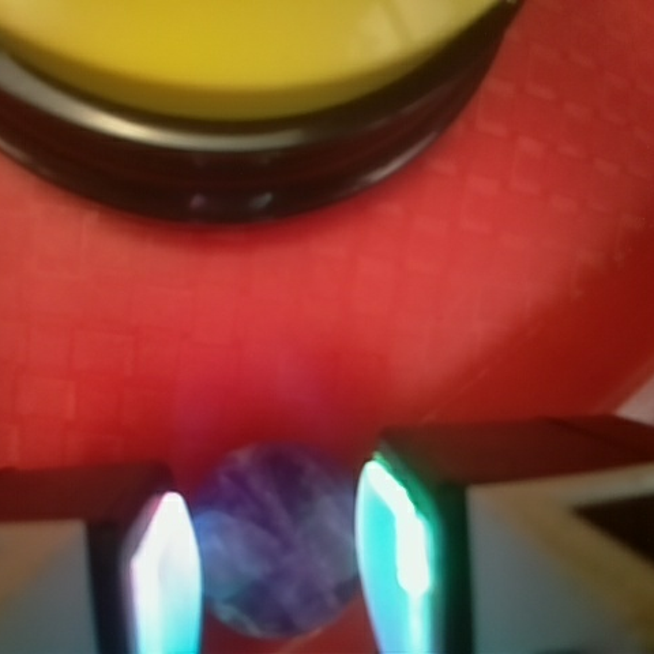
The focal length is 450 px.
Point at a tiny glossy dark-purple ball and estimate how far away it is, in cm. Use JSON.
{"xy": [274, 544], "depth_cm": 5.6}
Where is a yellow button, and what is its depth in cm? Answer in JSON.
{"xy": [218, 56], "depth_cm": 4.1}
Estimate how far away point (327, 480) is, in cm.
6.1
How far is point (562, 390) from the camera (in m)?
0.073
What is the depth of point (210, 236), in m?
0.069
